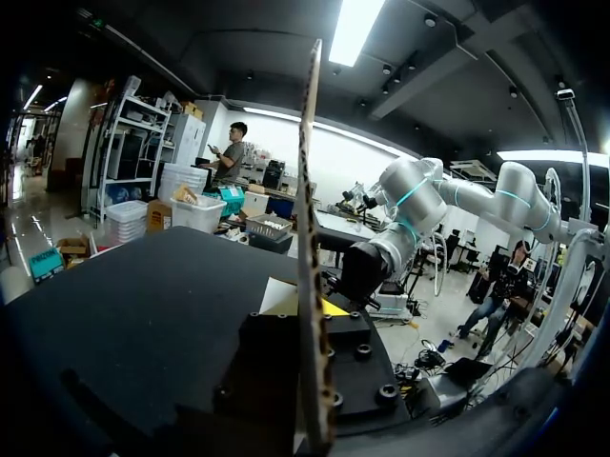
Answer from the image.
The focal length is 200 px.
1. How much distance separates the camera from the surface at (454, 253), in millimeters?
4992 mm.
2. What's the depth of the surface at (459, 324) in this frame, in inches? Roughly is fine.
71 in.
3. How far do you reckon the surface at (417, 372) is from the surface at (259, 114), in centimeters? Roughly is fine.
570 cm.
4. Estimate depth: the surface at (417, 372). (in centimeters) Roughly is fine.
92 cm.
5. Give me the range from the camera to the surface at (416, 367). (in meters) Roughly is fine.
1.06 m.
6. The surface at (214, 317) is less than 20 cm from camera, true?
No.
